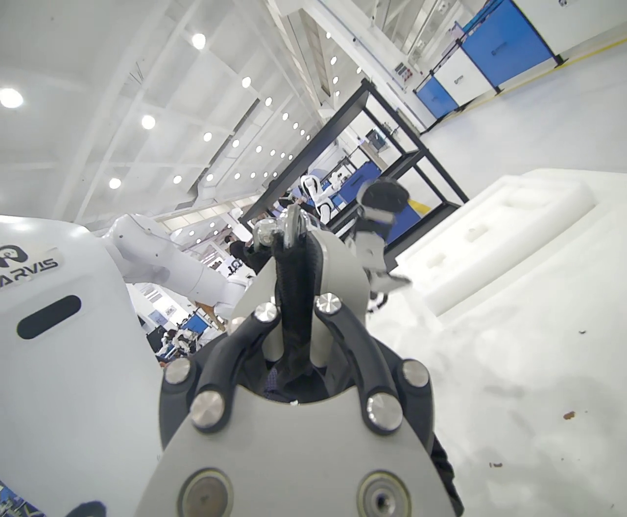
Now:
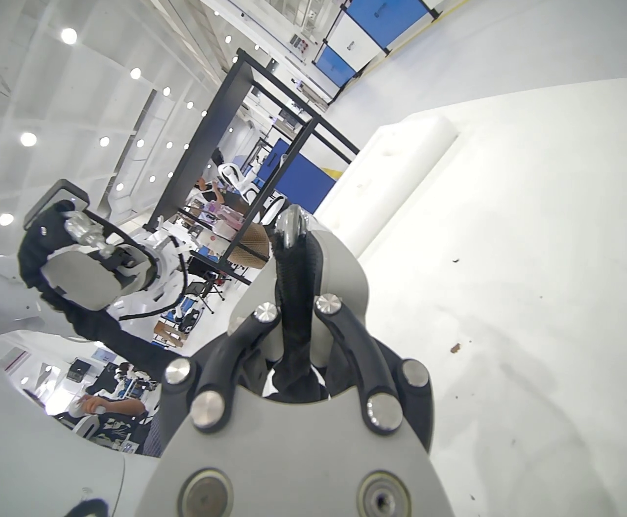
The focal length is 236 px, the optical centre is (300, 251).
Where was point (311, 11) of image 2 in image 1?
[420, 41]
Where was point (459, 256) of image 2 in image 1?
[587, 329]
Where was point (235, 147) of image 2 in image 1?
[316, 160]
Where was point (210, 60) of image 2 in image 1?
[313, 78]
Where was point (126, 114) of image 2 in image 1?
[232, 116]
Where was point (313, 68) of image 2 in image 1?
[413, 96]
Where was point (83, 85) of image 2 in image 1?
[203, 86]
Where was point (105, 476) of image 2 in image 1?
hidden
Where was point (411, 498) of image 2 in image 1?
on the gripper
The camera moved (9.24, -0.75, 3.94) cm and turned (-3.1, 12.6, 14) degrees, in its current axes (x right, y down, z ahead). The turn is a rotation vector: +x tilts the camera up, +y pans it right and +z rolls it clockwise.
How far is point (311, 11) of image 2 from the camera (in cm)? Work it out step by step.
In image 1: (420, 41)
Lens distortion: too large to triangulate
Estimated depth ≈ 430.7 cm
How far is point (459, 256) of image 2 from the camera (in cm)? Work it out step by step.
In image 1: (587, 329)
Lens distortion: too large to triangulate
Estimated depth ≈ 24.4 cm
